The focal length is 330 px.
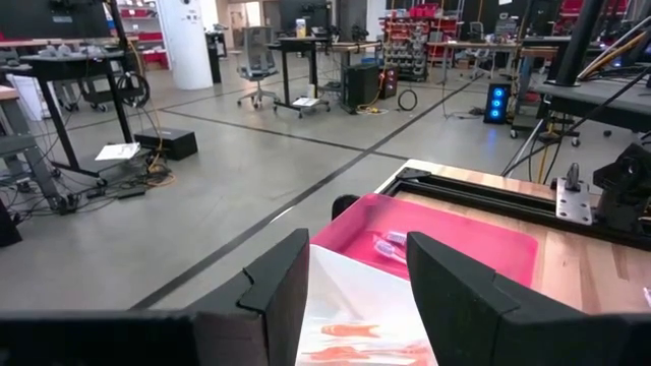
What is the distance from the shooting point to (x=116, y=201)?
97.70 inches

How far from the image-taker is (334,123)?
4.061 metres

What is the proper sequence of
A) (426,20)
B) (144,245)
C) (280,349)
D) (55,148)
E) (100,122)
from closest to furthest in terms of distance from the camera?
(280,349), (144,245), (55,148), (100,122), (426,20)

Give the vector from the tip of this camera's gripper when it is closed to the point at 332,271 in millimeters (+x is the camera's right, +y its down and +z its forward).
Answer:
(-6, 84, 287)

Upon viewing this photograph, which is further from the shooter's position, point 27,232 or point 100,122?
point 100,122

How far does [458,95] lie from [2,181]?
536.3 cm

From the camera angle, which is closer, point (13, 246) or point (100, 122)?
point (13, 246)

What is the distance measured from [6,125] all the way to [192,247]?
156.0 cm

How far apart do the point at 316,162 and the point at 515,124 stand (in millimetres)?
2237

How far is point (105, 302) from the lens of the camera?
5.185ft

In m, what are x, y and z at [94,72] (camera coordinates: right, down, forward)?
(-1.861, -0.901, 2.588)

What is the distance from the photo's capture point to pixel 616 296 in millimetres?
422

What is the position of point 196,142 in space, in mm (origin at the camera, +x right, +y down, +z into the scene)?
(-1434, -471, 3580)

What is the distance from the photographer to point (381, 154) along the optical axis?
3183mm

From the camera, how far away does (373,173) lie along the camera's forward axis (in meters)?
2.797

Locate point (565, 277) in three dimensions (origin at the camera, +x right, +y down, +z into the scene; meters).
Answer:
(0.332, 0.128, 0.457)

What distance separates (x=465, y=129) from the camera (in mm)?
3759

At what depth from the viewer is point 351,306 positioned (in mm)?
397

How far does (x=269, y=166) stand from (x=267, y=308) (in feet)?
9.786

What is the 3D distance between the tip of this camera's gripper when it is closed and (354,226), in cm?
42.6

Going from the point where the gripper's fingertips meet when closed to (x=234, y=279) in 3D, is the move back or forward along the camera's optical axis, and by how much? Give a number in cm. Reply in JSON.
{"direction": "back", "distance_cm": 3.7}

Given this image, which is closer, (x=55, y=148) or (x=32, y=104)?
(x=55, y=148)

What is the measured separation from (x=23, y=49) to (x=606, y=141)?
530.1 cm

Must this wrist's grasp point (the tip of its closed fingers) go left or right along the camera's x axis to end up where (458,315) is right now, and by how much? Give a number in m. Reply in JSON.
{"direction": "right", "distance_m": 0.019}

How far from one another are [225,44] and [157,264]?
578.4 centimetres

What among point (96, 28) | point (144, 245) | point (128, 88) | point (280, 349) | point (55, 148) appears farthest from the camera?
point (128, 88)

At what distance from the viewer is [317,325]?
0.380 metres
